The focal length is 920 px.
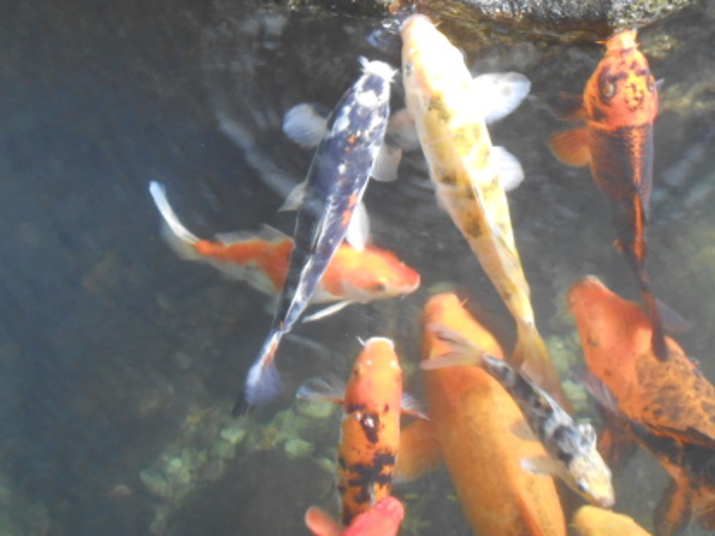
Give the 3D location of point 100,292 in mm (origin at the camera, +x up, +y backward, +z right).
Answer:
(-128, -4928, -1298)

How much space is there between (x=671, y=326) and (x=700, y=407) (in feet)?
1.44

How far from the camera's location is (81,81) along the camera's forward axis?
14.8ft

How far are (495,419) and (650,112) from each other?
1551 millimetres

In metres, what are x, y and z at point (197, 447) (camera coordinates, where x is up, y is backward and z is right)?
(-0.98, -5.17, -0.86)

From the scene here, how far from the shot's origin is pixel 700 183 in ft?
15.7

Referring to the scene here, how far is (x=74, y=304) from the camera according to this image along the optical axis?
501 cm

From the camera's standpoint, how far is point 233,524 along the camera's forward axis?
488 centimetres

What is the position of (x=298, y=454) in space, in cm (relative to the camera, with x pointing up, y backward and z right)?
(-102, -507, -31)

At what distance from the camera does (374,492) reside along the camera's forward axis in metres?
4.08

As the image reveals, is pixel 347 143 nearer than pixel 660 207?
Yes

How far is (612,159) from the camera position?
384 cm

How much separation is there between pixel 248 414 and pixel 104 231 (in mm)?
1228

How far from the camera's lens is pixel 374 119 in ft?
12.4

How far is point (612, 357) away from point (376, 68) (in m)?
1.86

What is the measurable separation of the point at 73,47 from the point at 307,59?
116cm

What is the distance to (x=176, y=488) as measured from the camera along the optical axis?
16.9 feet

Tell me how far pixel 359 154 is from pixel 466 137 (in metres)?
0.44

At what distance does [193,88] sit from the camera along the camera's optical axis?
423cm

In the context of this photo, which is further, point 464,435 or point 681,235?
point 681,235

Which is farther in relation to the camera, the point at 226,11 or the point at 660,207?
the point at 660,207
